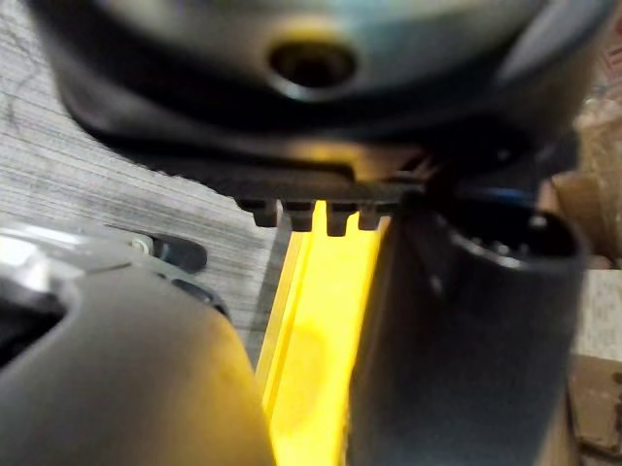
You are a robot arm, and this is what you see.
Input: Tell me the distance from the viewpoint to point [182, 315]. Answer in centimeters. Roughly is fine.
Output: Looks like 8 cm.
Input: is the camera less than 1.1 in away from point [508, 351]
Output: no
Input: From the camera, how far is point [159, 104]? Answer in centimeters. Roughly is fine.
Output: The camera is 5 cm from point [159, 104].
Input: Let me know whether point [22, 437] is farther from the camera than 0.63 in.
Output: yes
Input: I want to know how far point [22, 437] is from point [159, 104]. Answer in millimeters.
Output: Around 51 mm, point to point.
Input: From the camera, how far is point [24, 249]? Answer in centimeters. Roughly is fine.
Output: Around 7 cm.
